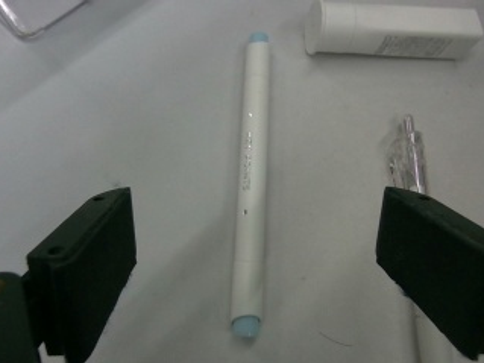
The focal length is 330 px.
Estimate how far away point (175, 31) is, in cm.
18.6
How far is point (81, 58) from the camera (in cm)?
17.6
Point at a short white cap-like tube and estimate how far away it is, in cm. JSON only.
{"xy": [330, 25], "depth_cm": 16.4}
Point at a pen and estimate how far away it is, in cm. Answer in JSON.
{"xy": [248, 295], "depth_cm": 13.1}
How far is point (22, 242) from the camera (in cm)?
14.3
